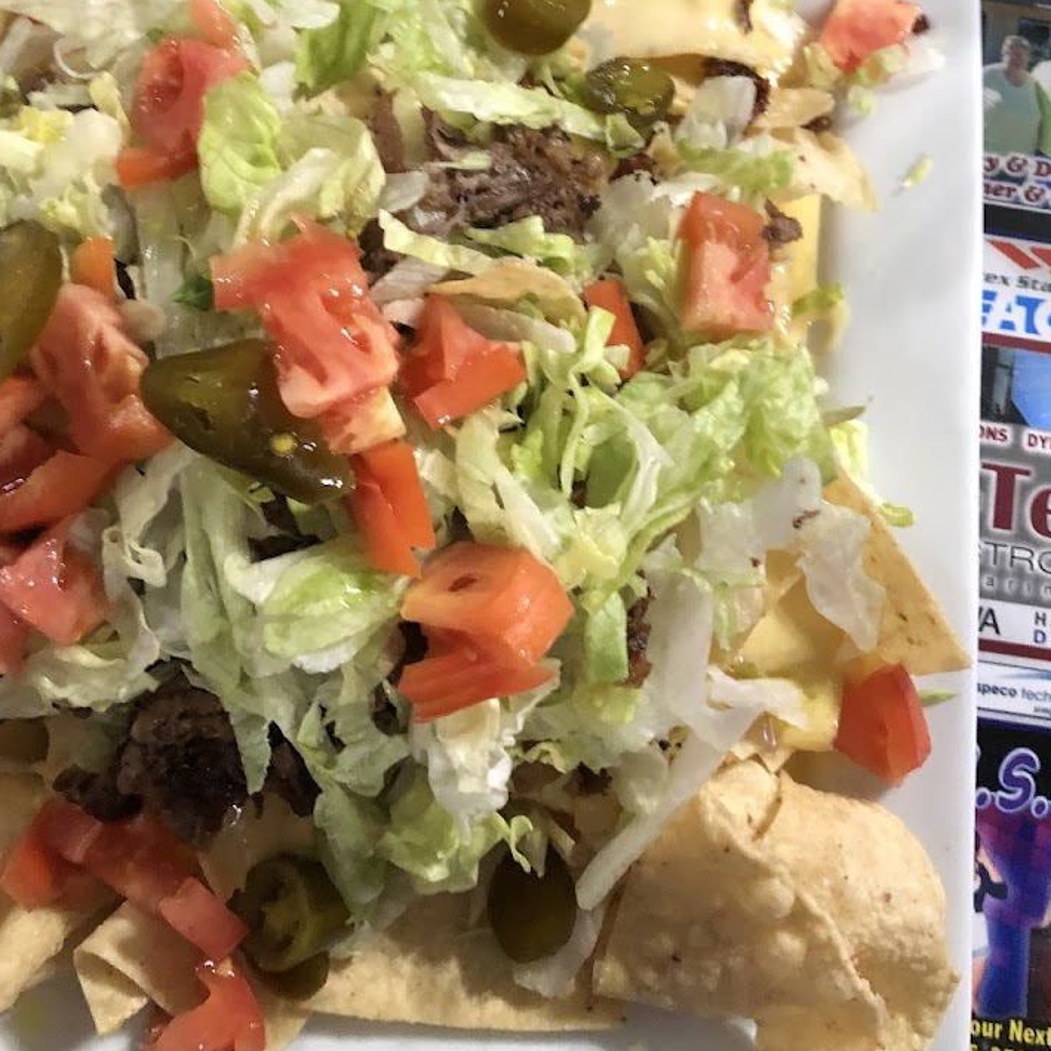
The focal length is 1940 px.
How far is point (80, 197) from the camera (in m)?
0.380
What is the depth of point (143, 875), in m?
0.389
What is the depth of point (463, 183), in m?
0.393
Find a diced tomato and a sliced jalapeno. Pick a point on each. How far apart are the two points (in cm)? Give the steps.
Diced tomato: at (312, 317), depth ≈ 35.2 cm
Sliced jalapeno: at (243, 420), depth ≈ 34.8 cm
Offset in the image plane ≈ 2.2 cm
Depth offset = 35.2 - 34.8 = 0.4 cm
Distance = √(offset in the image plane² + depth offset²) = √(2.2² + 0.4²) = 2.2 cm
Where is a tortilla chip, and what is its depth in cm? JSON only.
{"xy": [875, 939], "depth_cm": 39.2}
